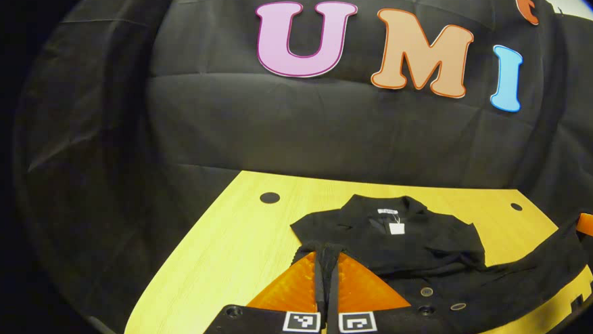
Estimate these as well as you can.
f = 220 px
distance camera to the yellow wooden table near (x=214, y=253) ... 354 millimetres.
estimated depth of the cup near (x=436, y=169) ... Can't see any cup.
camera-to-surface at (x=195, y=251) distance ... 349 millimetres.
